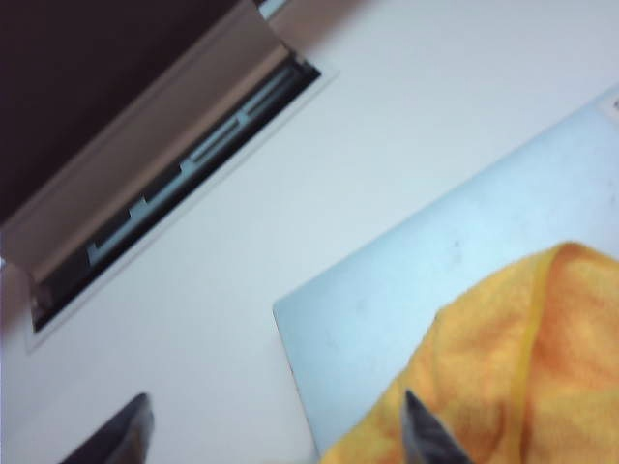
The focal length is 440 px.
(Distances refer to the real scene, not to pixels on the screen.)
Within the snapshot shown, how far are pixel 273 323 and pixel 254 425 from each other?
6.6 centimetres

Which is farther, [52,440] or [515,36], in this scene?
[52,440]

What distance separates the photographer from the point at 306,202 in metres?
0.349

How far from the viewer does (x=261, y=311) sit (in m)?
0.319

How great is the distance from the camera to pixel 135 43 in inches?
17.41

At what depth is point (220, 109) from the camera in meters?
0.472

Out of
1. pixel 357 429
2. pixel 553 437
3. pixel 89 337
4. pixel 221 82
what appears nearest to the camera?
pixel 553 437

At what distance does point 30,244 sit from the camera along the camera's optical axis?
479mm

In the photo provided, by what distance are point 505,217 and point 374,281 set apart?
0.268ft

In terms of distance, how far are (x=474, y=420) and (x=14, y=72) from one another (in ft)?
1.537

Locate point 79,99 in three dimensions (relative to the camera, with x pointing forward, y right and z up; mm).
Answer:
(449, -242, 137)

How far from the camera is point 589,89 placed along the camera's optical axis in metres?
0.280

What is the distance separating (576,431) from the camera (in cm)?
15.8

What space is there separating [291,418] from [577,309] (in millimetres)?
172

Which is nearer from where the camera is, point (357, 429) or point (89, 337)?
point (357, 429)

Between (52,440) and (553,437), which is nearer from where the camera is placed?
(553,437)

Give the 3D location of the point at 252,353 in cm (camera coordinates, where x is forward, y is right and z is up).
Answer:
(30.6, -4.5, -8.4)

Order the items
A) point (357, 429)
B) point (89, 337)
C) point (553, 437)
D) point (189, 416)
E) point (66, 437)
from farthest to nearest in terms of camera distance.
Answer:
point (89, 337), point (66, 437), point (189, 416), point (357, 429), point (553, 437)

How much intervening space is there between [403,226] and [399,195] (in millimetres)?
45

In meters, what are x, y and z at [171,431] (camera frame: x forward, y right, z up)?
(0.307, -0.102, -0.138)

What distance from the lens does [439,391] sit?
0.587ft

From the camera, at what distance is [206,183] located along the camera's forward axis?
1.378 feet

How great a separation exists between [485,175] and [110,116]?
1.302 feet
